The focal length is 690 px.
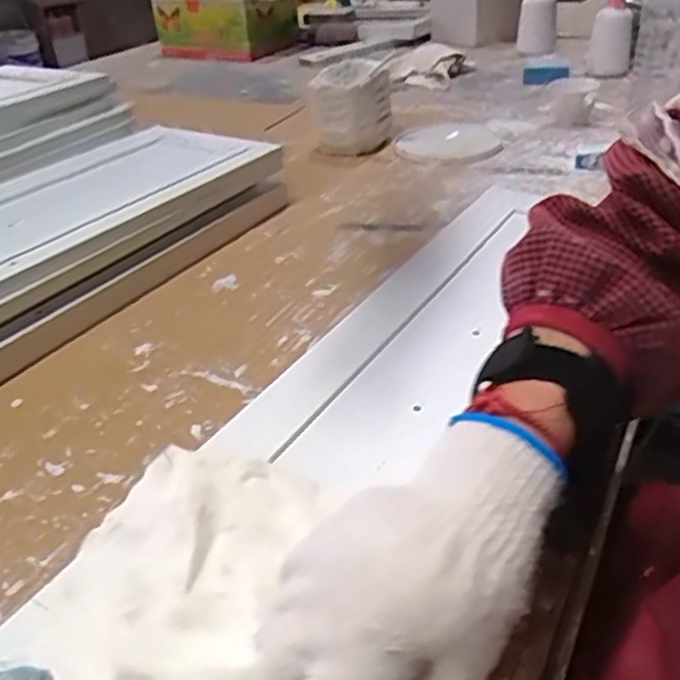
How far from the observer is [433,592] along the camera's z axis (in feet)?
0.708

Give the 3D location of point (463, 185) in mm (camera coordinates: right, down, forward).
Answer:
(130, -162, 735)

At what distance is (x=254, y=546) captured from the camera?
0.314 metres

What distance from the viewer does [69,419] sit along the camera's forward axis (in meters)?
0.442

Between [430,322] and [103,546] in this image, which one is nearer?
[103,546]

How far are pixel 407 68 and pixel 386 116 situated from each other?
316 mm

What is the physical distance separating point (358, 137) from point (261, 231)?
0.783ft

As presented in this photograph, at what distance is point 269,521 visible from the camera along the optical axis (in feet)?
1.071

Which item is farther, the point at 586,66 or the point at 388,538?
the point at 586,66

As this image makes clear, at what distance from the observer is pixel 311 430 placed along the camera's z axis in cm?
40.4

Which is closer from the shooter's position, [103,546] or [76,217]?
[103,546]

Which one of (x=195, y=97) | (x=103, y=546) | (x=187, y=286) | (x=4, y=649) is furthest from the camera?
(x=195, y=97)

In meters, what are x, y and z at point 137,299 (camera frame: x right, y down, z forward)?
(-0.166, -0.033, 0.570)

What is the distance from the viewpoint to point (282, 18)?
141.5 cm

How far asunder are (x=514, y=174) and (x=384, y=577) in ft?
1.996

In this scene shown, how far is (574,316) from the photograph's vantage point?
28.7 cm

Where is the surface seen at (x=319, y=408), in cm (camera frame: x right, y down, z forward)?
(-1.2, 4.2, 41.7)

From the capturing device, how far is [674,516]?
1.322 feet

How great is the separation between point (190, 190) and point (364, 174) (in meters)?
0.243

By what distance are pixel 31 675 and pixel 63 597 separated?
8.1 cm

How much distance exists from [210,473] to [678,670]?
236mm

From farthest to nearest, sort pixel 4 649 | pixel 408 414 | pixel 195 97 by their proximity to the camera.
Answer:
pixel 195 97
pixel 408 414
pixel 4 649

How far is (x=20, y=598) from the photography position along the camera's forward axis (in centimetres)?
32.7
